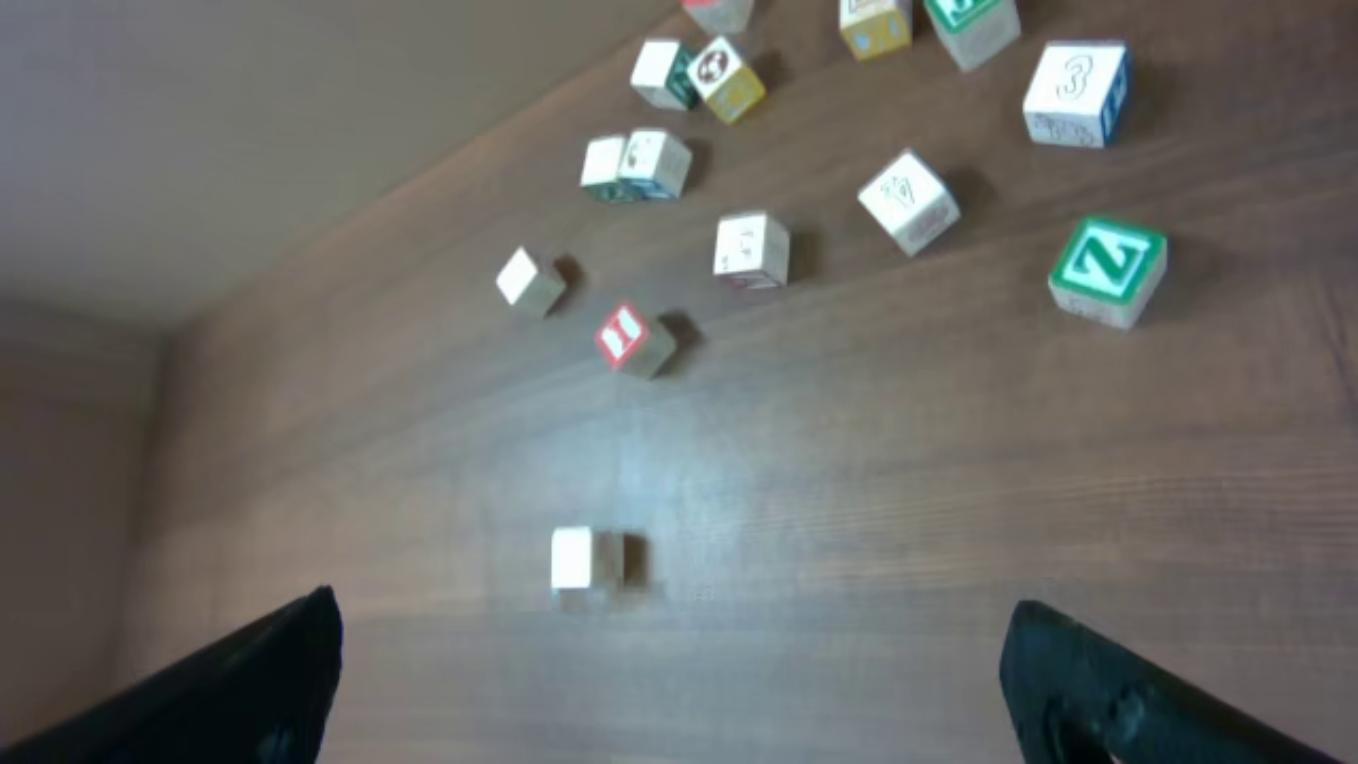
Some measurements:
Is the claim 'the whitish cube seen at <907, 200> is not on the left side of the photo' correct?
yes
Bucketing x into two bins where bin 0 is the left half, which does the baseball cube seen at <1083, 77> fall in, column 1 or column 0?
column 1
